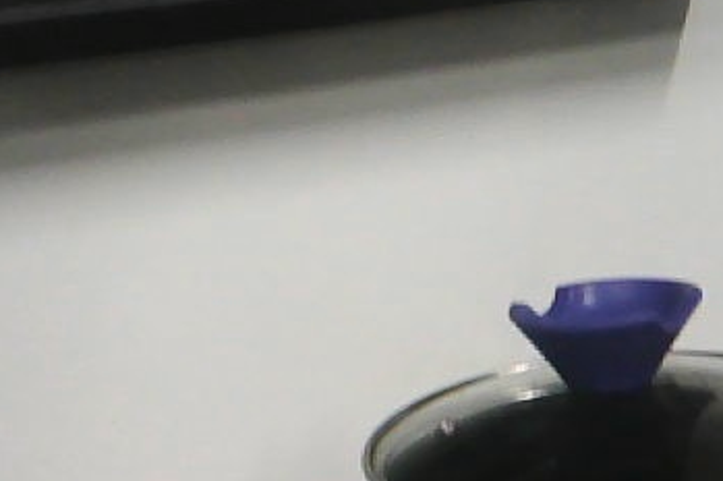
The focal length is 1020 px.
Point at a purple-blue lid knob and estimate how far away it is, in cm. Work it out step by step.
Pixel: (605, 332)
Opposite edges: (525, 335), (678, 335)
Size in the image = 678 - 525 = 153 px
Physical size ~ 4.8 cm
Depth = focal length * physical size / size in the image = 1020 * 4.8 / 153 = 32.0 cm
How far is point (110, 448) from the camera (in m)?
0.566
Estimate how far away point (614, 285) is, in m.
0.351
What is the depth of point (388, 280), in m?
0.590
